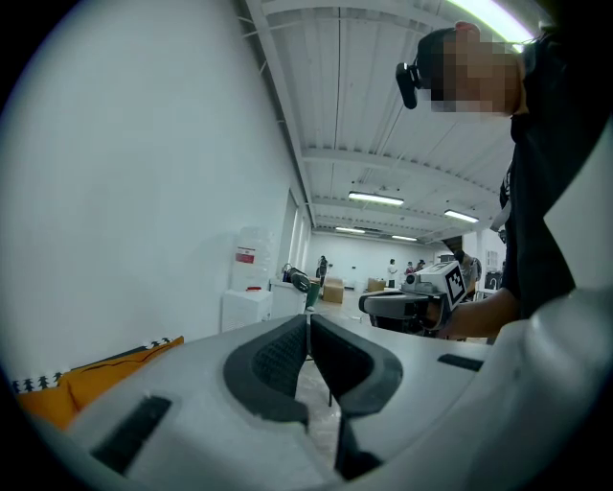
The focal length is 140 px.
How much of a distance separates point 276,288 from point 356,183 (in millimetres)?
2700

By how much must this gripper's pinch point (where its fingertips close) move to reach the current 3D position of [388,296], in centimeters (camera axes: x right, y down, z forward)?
(12.2, 3.0, 9.6)

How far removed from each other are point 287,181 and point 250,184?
1.214 m

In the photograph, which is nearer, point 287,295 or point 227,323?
point 227,323

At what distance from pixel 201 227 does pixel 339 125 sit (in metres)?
2.027

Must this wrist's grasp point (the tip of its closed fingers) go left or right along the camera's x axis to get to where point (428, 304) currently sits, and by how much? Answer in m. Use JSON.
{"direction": "right", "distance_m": 0.186}

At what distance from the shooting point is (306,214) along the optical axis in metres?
4.418

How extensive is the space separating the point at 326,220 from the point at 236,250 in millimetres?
4023

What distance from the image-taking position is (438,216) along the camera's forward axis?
11.215ft

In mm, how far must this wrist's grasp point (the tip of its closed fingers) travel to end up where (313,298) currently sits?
3358

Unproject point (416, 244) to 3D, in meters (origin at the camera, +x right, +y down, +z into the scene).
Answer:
(4.019, -0.027, 4.573)

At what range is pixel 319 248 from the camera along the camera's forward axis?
510.4 centimetres

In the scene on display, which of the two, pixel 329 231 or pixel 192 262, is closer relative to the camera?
pixel 192 262

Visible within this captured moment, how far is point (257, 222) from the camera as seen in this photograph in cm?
143.8

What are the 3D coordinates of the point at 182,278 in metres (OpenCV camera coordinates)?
(-0.662, 0.180, 0.622)

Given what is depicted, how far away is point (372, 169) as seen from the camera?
7.842ft

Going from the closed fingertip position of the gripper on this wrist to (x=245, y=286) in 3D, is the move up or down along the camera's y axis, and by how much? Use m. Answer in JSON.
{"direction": "down", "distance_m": 0.243}

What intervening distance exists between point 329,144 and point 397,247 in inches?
171.28

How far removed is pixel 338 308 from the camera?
11.391 ft

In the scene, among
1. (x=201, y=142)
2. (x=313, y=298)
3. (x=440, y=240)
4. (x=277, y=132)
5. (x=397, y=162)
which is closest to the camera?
(x=201, y=142)

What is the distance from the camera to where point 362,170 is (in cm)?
248.3

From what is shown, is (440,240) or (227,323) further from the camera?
(440,240)

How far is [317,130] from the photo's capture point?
1.751 meters

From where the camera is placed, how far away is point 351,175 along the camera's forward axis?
2.738m

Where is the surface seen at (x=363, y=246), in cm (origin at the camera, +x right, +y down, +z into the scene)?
(201.7, 7.6, 492.9)

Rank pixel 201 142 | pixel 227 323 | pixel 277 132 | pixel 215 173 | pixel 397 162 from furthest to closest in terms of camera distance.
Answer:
pixel 397 162 > pixel 277 132 > pixel 227 323 > pixel 215 173 > pixel 201 142

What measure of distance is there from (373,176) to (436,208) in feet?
7.579
